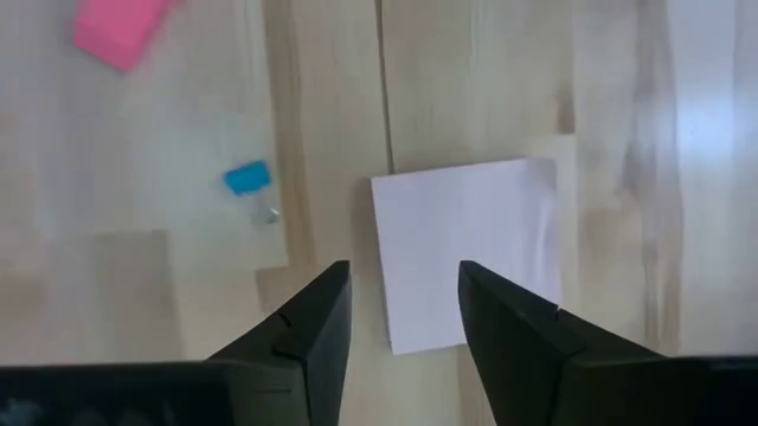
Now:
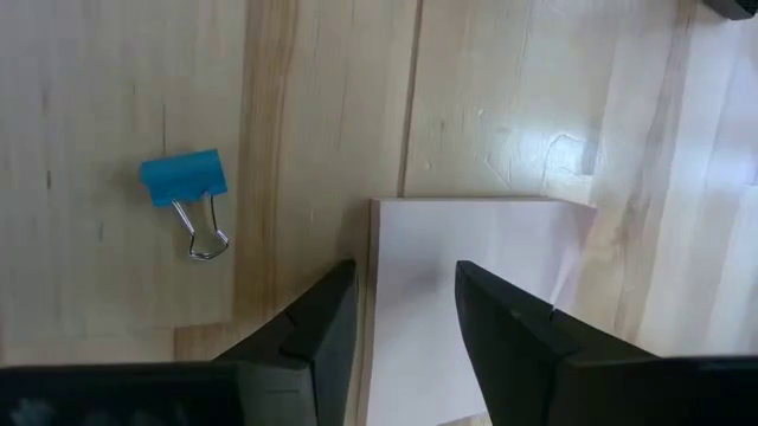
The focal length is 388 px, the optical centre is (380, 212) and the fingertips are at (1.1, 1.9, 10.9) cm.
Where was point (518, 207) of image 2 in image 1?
[487, 169]
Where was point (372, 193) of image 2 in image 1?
[369, 171]
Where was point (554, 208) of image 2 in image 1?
[522, 166]
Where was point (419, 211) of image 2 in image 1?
[405, 183]
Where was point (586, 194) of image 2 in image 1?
[572, 145]
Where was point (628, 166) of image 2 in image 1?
[616, 115]
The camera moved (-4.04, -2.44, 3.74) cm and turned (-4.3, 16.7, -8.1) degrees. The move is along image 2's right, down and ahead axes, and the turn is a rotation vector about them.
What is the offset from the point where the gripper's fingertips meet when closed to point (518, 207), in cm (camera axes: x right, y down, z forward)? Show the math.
Match in image 1: (487, 169)
Lens distortion: small
With the camera's turn undone = (487, 169) rotated by (4.3, -16.7, 8.1) degrees = (379, 149)
Disparity in x = 379 − 518 = -139 px
Pixels from centre = 379 − 380 = -1 px
Depth = (focal length × move right − pixels from centre × move ahead) / disparity = (388 × (-4.04) − (-1) × 3.74) / (-139) = (-1567.52 − (-3.74)) / (-139) = -1563.78 / (-139) = 11.3 cm
Right of the camera = (x − centre x) × depth / focal length = (518 − 380) × 11.3 / 388 = 4.0 cm
Down from the camera = (y − centre y) × depth / focal length = (207 − 212) × 11.3 / 388 = -0.1 cm
From the fingertips = (right, down, depth) − fingertips = (4.0, -0.1, 11.3) − (1.1, 1.9, 10.9) = (2.9, -2.0, 0.4) cm
If I closed now, would that point be between the fingertips? maybe
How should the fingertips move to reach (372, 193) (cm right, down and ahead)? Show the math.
Match in image 1: (369, 171)
Lens distortion: small
With the camera's turn undone = (369, 171) rotated by (4.3, -16.7, 8.1) degrees = (260, 129)
Disparity in x = 260 − 372 = -112 px
Pixels from centre = 260 − 380 = -120 px
Depth = (focal length × move right − pixels from centre × move ahead) / disparity = (388 × (-4.04) − (-120) × 3.74) / (-112) = (-1567.52 − (-448.8)) / (-112) = -1118.72 / (-112) = 10.0 cm
Right of the camera = (x − centre x) × depth / focal length = (372 − 380) × 10.0 / 388 = -0.2 cm
Down from the camera = (y − centre y) × depth / focal length = (193 − 212) × 10.0 / 388 = -0.5 cm
From the fingertips = (right, down, depth) − fingertips = (-0.2, -0.5, 10.0) − (1.1, 1.9, 10.9) = (-1.3, -2.4, -0.9) cm
If I closed now, would that point be between the fingertips? no
